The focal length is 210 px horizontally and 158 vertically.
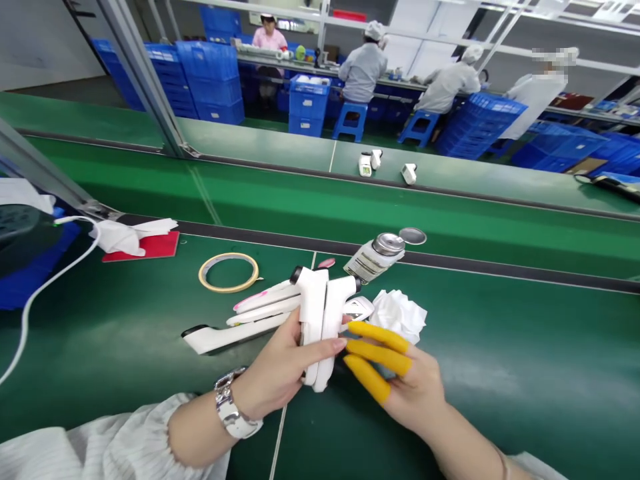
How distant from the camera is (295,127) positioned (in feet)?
8.184

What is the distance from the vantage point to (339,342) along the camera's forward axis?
0.662 ft

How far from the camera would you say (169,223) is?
388 millimetres

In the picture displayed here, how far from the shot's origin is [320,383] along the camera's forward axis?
19.7 centimetres

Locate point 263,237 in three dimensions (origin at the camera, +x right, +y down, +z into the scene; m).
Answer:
(-0.107, -0.006, 0.395)

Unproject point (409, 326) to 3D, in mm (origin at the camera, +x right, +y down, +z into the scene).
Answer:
(131, 169, 310)

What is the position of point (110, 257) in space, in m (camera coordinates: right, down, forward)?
(-0.341, 0.038, 0.329)

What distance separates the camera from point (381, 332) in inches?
8.15

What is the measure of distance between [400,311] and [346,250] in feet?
0.502

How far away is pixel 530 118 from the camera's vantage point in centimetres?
246.4

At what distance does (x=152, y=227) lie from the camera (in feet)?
1.228

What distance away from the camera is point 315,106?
2.224m

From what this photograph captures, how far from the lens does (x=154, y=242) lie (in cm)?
35.8

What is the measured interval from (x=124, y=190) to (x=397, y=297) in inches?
33.01
